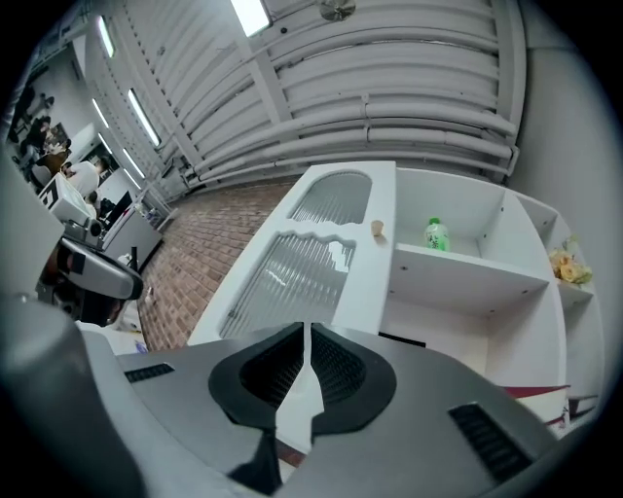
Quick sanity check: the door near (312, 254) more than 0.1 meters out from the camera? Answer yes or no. Yes
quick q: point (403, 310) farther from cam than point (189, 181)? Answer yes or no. No
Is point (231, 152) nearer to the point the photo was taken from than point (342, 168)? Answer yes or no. No
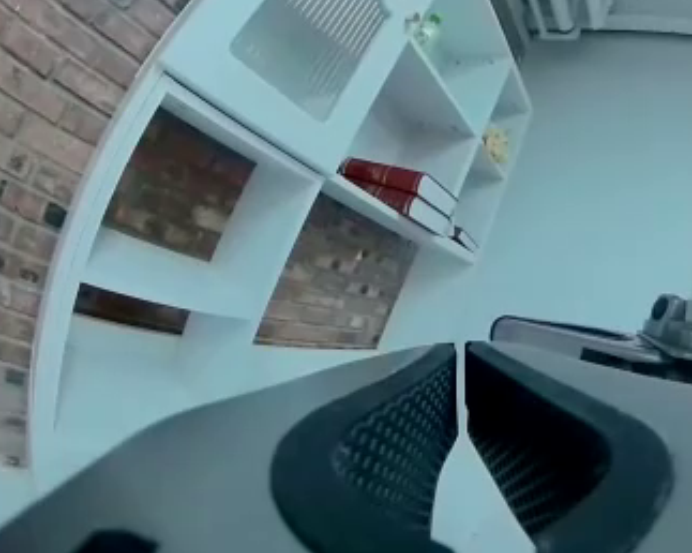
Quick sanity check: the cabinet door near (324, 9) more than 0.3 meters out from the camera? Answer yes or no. Yes
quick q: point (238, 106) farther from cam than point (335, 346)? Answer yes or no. No
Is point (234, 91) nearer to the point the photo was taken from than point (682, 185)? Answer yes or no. Yes
